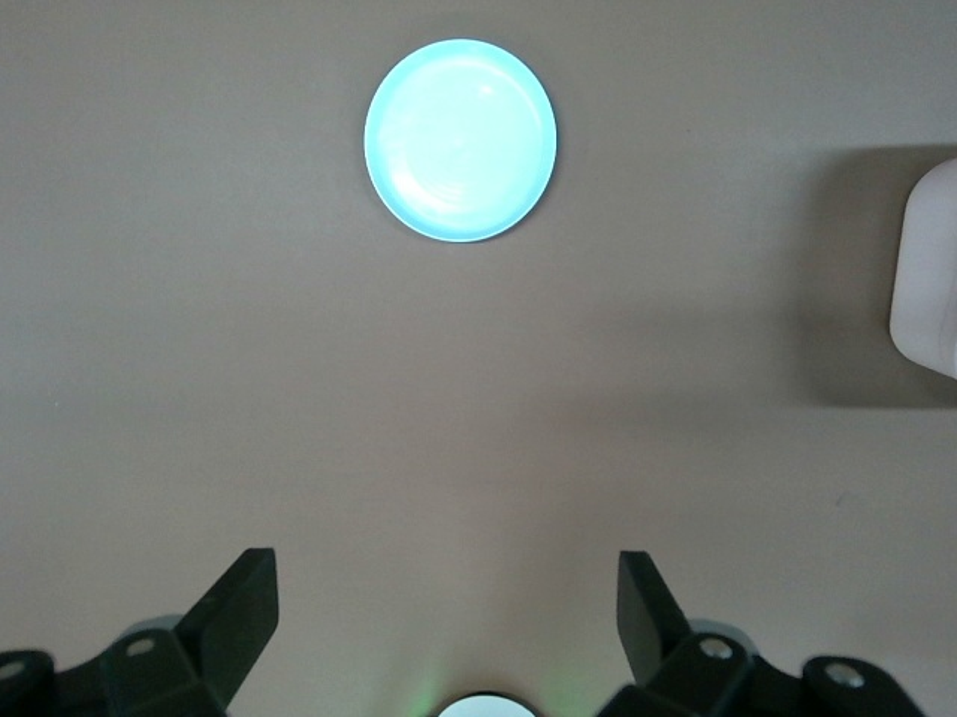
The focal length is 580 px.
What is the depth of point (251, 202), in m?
0.593
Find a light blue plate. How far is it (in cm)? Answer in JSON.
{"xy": [461, 139], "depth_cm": 56.2}
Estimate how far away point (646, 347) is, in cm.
60.0
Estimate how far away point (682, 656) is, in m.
0.104
